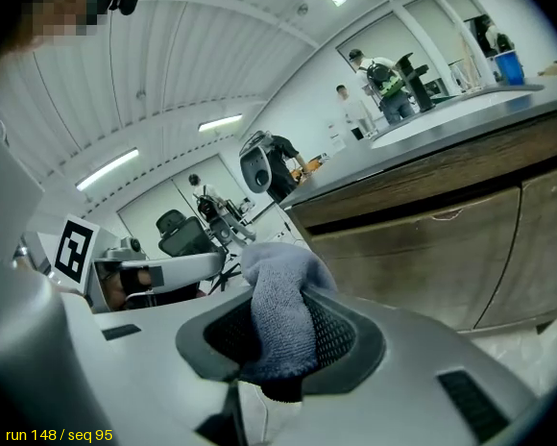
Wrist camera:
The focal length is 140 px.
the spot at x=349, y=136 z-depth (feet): 9.4
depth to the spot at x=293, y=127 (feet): 11.3
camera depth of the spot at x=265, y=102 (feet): 10.5
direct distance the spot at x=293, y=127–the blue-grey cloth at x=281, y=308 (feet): 14.1
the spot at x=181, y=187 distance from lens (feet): 11.9
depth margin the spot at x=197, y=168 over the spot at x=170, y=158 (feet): 2.3
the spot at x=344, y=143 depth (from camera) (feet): 9.3
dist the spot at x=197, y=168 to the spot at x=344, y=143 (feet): 13.4
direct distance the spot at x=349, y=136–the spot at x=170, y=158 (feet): 15.1
